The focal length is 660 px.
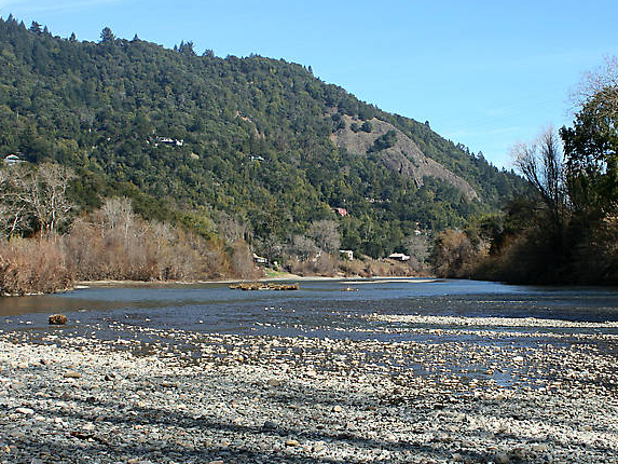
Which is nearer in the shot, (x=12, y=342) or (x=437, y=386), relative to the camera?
(x=437, y=386)

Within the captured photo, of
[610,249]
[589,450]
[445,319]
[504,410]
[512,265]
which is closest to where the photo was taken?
[589,450]

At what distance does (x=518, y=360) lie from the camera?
12.5m

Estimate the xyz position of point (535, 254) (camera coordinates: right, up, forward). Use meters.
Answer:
(22.16, -2.17, 63.27)

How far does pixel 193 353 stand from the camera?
46.8 feet

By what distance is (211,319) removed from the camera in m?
23.8

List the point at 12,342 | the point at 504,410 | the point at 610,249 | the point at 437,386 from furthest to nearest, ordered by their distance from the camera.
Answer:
1. the point at 610,249
2. the point at 12,342
3. the point at 437,386
4. the point at 504,410

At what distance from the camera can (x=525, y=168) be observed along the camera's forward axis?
6524cm

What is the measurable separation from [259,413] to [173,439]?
1432mm

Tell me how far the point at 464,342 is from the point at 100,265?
216ft

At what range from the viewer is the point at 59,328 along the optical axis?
798 inches

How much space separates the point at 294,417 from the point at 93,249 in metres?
72.6

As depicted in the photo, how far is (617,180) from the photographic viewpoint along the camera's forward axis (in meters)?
53.5

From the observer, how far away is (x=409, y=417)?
319 inches

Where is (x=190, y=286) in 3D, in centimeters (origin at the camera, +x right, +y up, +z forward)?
(-1178, -545, 6696)

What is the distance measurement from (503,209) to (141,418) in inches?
2838

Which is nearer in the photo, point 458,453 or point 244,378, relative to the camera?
point 458,453

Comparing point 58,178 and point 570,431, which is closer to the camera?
point 570,431

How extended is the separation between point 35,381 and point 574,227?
182 ft

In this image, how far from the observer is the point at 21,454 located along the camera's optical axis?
6.69 meters

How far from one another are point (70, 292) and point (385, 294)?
2182 centimetres

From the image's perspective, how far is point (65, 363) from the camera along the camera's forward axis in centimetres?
1276

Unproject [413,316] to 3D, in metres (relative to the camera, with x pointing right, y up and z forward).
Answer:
(3.91, -3.16, 24.42)
